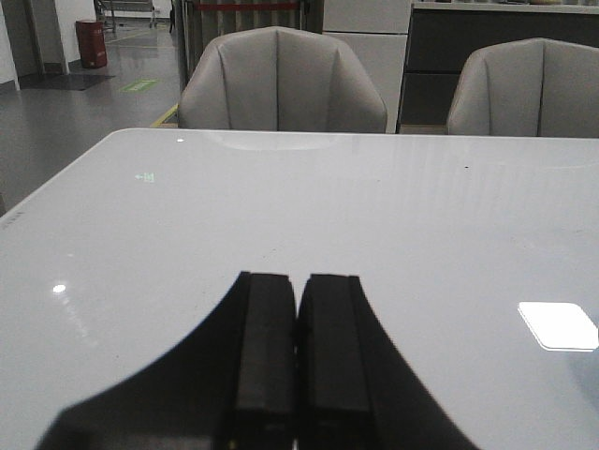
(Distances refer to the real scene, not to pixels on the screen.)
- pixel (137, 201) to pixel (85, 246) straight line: 0.117 m.
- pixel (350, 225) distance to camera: 0.548 m.
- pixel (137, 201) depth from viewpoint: 0.598 m.
